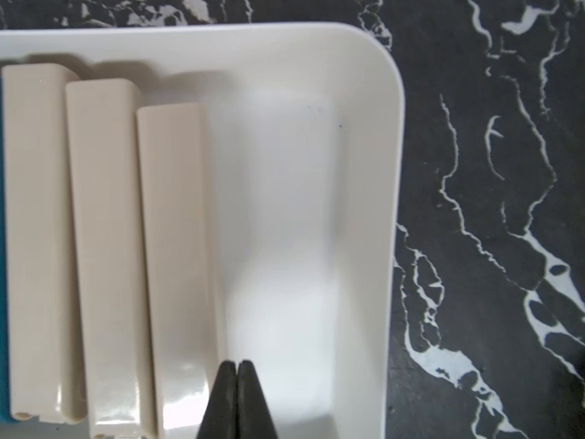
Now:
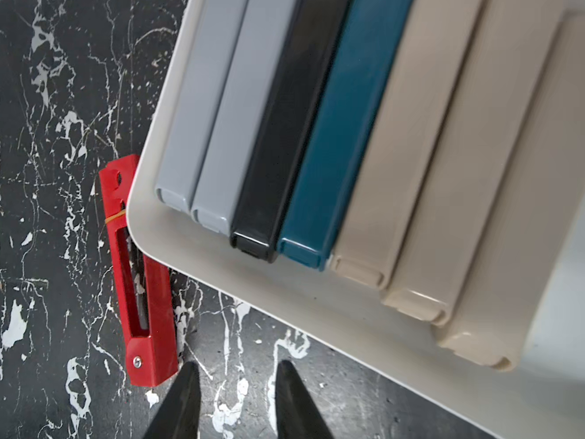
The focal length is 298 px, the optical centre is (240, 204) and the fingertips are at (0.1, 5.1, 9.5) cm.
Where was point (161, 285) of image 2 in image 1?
out of view
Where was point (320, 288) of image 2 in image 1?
[35, 435]
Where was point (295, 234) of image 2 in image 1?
out of view
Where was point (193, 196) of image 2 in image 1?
out of view
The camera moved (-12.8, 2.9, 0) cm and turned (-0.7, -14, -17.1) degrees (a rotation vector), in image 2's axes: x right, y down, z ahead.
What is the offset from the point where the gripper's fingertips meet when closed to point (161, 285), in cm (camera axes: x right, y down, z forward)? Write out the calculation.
Match in image 1: out of view, so can't triangulate
Depth by eye ~ 20.2 cm
Right of the camera ~ -5.4 cm
Down from the camera ~ 5.1 cm
From the fingertips = (right, down, depth) - fingertips = (-5.4, 5.1, 20.2) - (0.1, 5.1, 9.5) = (-5.5, 0.0, 10.7) cm
Would closing now pinch that exact spot? no
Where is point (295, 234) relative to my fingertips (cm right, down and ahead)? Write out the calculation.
Match in image 1: out of view, so can't triangulate
Depth by eye ~ 15.2 cm
Right of the camera = (x - centre x) * depth / focal length = (295 - 240) * 15.2 / 298 = 2.8 cm
Down from the camera = (y - centre y) * depth / focal length = (234 - 204) * 15.2 / 298 = 1.5 cm
From the fingertips = (right, down, depth) - fingertips = (2.8, 1.5, 15.2) - (0.1, 5.1, 9.5) = (2.7, -3.6, 5.7) cm
Would closing now pinch that exact spot? no
